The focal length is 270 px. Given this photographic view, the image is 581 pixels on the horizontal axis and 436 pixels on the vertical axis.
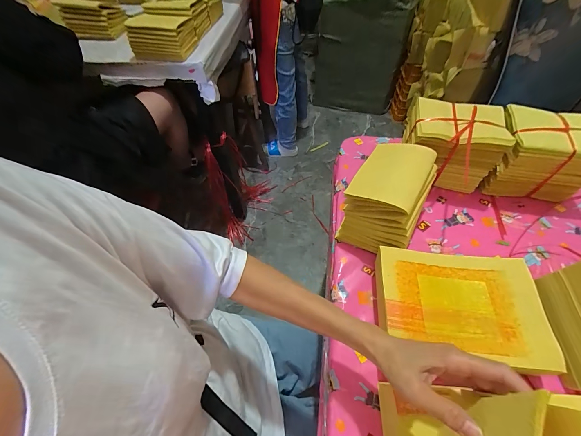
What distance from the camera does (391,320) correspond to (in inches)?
15.07

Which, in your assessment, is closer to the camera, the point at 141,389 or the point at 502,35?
the point at 141,389

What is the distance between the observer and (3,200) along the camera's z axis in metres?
0.178

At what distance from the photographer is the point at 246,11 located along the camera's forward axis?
1474 mm

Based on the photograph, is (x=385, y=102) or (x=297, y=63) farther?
(x=385, y=102)

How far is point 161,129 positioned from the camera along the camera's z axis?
928 millimetres

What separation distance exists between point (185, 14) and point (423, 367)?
1043mm

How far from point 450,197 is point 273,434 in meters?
0.577

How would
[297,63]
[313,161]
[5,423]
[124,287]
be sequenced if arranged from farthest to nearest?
1. [313,161]
2. [297,63]
3. [124,287]
4. [5,423]

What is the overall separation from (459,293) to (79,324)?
1.529 ft

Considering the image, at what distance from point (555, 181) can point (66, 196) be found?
0.756 metres

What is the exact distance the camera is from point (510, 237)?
52.3 centimetres

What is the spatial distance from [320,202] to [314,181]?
171mm

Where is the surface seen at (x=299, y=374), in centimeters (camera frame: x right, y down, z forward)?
(2.1, 35.2, 61.0)

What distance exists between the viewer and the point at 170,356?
25.6cm

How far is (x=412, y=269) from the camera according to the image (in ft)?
1.417

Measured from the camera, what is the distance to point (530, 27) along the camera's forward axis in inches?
34.23

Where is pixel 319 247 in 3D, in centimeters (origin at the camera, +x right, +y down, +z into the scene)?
(14.6, 14.4, 134.4)

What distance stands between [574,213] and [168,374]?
76.3cm

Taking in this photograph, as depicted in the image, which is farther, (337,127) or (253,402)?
(337,127)

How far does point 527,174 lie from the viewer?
20.60 inches

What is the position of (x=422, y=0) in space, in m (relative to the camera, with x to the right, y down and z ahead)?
(0.647, -1.063, 1.332)

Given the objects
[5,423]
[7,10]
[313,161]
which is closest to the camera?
[5,423]
